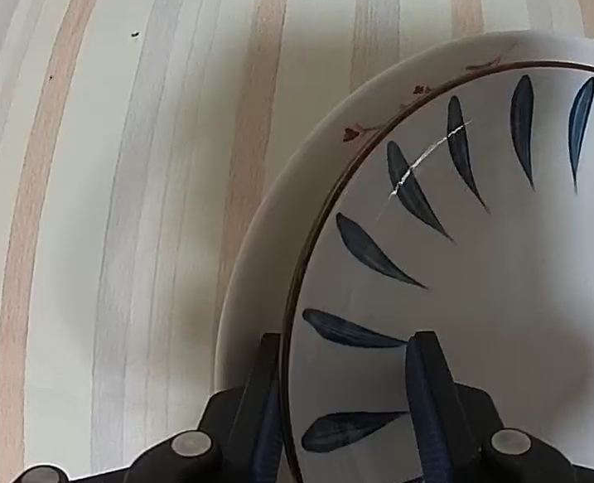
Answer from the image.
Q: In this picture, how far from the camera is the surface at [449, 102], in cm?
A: Around 13.2 cm.
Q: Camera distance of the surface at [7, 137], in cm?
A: Around 17.3 cm.
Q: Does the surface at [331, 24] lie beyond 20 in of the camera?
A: No.
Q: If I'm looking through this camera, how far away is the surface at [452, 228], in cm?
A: Around 14.7 cm.
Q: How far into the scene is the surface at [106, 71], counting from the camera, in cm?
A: Around 17.8 cm.
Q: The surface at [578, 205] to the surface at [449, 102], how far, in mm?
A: Around 64 mm.
